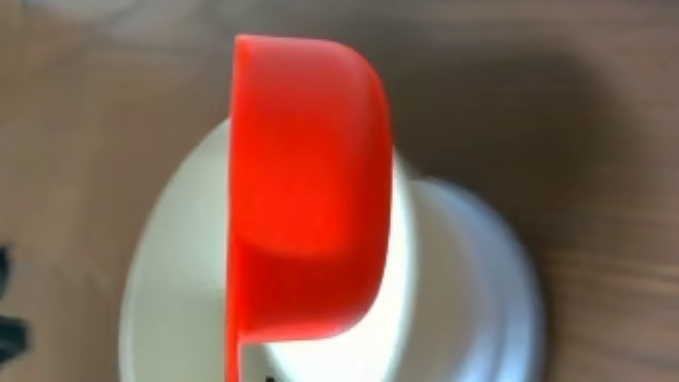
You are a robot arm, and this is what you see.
Depth to the surface at <572, 268>, please. Tell me briefly. Answer: About 29.6 cm from the camera.
Depth of the surface at <15, 152> from the viewer? Tell me briefly. Answer: Depth: 77.7 cm.
If I'm looking through this camera, how far away is the surface at <360, 289>? Tell me briefly. Answer: Looks like 9.8 cm.
Find the depth of the surface at <160, 169>. Tell me briefly. Answer: It's 53.6 cm away.
How far is the surface at <661, 289> from where the picture was taken? Tell me briefly. Answer: It's roughly 27.3 cm from the lens.
